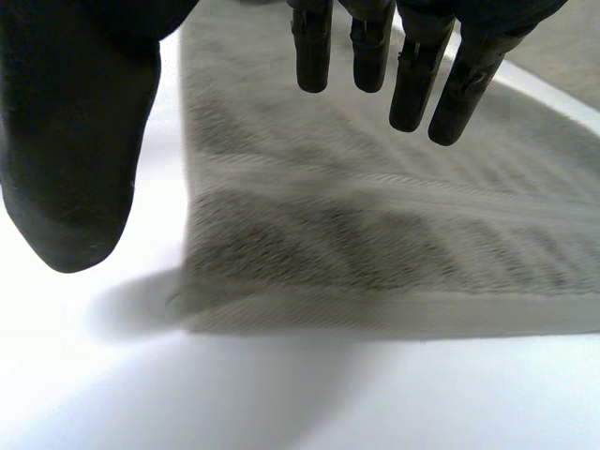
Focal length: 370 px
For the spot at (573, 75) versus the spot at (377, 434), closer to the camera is the spot at (377, 434).
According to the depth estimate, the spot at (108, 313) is 5.4 inches from the camera.
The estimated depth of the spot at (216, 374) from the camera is 5.2 inches.
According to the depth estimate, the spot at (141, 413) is 4.7 inches from the camera.
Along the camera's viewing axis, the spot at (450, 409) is 5.6 inches out.
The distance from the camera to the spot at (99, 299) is 5.4 inches.
